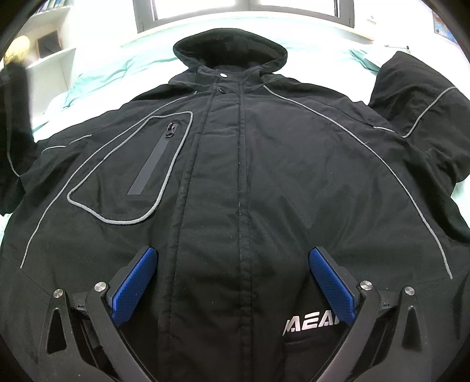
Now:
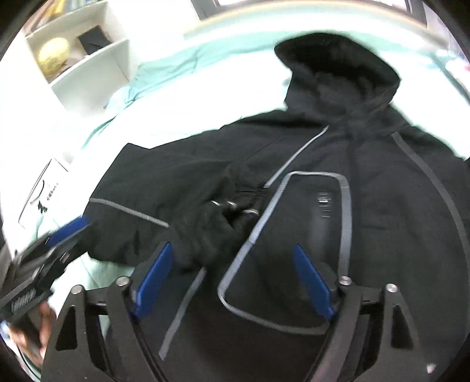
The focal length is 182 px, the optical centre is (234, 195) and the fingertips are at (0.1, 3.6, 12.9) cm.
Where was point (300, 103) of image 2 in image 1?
[179, 79]
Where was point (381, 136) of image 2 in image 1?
[252, 89]
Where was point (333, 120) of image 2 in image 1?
[205, 84]
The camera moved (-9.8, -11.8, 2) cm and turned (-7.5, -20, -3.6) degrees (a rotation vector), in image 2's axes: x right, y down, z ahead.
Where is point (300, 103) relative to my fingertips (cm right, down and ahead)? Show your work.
Same point in image 1: (179, 79)
Lens distortion: too large to triangulate
Estimated depth ~ 26.0 cm
Right of the camera ~ 10.8 cm
Down from the camera ~ -15.2 cm
From the fingertips = (right, down, depth) - fingertips = (10.8, -15.2, 26.0) - (0.1, 3.6, 12.9) = (10.7, -18.8, 13.1) cm
Between the fingers? no
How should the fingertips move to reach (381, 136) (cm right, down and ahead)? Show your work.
Same point in image 1: (252, 89)
Lens distortion: large, but it mostly cancels out here
Without the rotation = (252, 89) rotated by (7.5, 20, 3.6) degrees = (336, 42)
Shift in y = 42 - 136 = -94 px
Pixels from centre = 42 - 195 = -153 px
Depth = (focal length * move down - pixels from centre * move ahead) / shift = (182 * (-11.8) - (-153) * 2) / (-94) = (-2147.6 - (-306)) / (-94) = -1841.6 / (-94) = 19.6 cm
Right of the camera ~ 22.0 cm
Down from the camera ~ -8.9 cm
From the fingertips = (right, down, depth) - fingertips = (22.0, -8.9, 19.6) - (0.1, 3.6, 12.9) = (21.9, -12.5, 6.7) cm
Between the fingers? no
